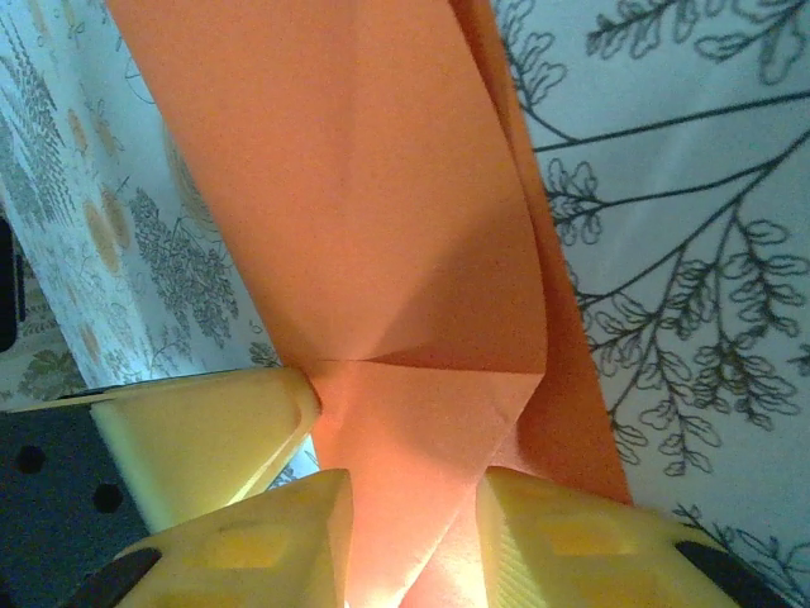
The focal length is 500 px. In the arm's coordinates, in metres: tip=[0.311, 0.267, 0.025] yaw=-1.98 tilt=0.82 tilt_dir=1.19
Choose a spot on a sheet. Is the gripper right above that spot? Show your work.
Sheet: at (367, 215)
Where the gripper would land: (452, 463)
Offset right in the picture ~ -0.022 m
Offset up in the picture ~ 0.047 m
Picture right, in the arm's axes = (cos(yaw), sin(yaw)) = (cos(-1.98), sin(-1.98)) = (-0.398, -0.917)
Picture up, in the arm's axes = (-sin(yaw), cos(yaw)) = (0.917, -0.398)
Move = offset right * picture right + offset up * picture up = -0.022 * (-0.398, -0.917) + 0.047 * (0.917, -0.398) = (0.052, 0.001) m
New position = tip + move = (0.311, 0.267) + (0.052, 0.001) = (0.363, 0.268) m
Distance to move = sqrt(0.052**2 + 0.001**2) = 0.052 m
Lined up (within 0.02 m)? 0.052 >= 0.02, so no
